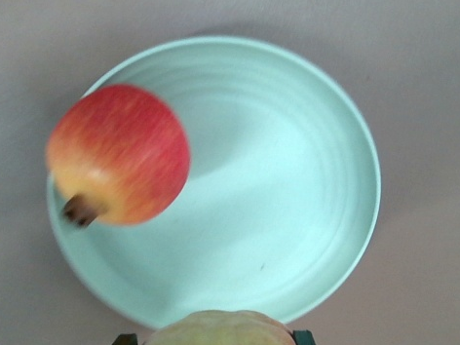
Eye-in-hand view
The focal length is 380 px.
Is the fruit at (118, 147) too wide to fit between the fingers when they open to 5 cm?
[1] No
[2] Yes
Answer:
2
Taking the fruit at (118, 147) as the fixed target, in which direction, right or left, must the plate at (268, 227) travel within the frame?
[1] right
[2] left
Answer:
2
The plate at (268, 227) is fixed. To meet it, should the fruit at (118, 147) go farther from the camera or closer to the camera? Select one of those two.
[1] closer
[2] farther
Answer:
2
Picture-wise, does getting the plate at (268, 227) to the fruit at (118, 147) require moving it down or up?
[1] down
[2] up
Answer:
2
